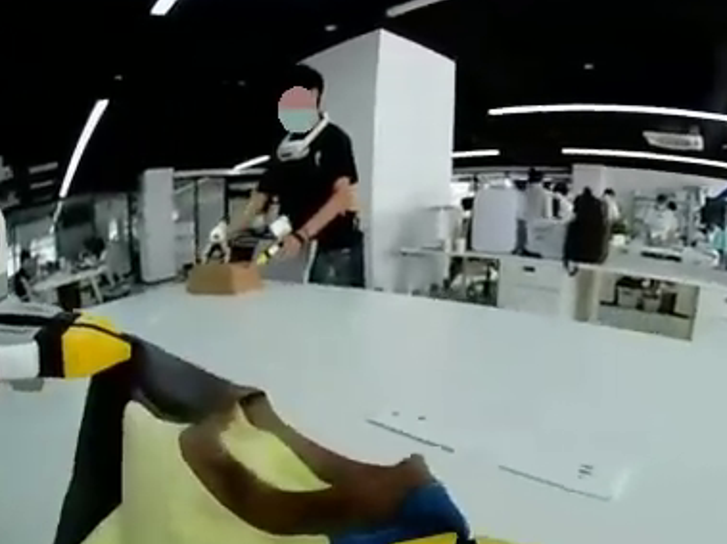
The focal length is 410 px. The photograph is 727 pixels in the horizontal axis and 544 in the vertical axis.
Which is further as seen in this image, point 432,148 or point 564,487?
point 432,148

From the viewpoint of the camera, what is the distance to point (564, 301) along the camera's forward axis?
6.808 ft

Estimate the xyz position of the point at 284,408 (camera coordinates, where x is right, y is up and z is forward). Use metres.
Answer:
(-0.108, -0.174, 0.505)

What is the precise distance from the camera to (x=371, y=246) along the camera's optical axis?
9.650ft

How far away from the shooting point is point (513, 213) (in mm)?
2327

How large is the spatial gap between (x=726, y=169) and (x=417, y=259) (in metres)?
4.876

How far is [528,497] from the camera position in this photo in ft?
0.952

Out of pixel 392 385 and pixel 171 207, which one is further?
pixel 171 207

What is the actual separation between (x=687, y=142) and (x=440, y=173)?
3765mm

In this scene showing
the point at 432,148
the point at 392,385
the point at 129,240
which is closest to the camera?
the point at 392,385

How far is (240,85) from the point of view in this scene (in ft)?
13.073

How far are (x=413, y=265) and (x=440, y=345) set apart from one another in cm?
236.0

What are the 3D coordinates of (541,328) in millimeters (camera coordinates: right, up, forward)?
(375, -115, 791)

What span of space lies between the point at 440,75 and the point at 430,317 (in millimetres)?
3213

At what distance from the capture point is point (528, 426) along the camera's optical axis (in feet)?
1.351

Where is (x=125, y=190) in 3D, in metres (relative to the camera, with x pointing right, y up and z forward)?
(-3.575, 1.334, 5.219)

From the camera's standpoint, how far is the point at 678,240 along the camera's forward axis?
4.064 m

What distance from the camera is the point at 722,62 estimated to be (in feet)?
7.773

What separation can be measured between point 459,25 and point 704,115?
3358 millimetres

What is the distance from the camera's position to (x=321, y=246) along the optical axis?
1.654m

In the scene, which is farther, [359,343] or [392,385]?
[359,343]

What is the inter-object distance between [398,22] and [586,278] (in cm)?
257.6

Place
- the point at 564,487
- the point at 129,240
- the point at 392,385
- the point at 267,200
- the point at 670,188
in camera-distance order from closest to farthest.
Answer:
the point at 564,487
the point at 392,385
the point at 267,200
the point at 670,188
the point at 129,240
